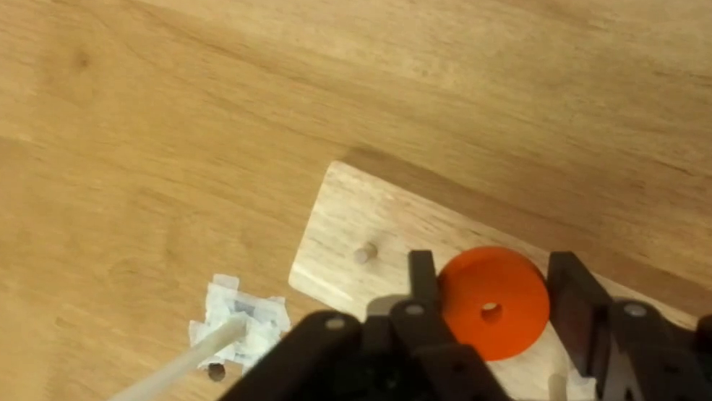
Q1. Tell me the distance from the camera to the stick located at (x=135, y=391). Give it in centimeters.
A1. 17.4 centimetres

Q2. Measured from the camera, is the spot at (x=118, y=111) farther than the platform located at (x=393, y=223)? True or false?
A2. True

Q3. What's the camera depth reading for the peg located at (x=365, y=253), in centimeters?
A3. 20.0 centimetres

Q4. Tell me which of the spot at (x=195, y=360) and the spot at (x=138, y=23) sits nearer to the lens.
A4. The spot at (x=195, y=360)

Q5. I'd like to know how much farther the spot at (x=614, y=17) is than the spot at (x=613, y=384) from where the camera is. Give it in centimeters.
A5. 7.1 centimetres

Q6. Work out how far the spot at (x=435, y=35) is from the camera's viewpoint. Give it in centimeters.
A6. 19.9 centimetres

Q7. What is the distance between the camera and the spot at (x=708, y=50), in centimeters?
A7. 17.0 centimetres

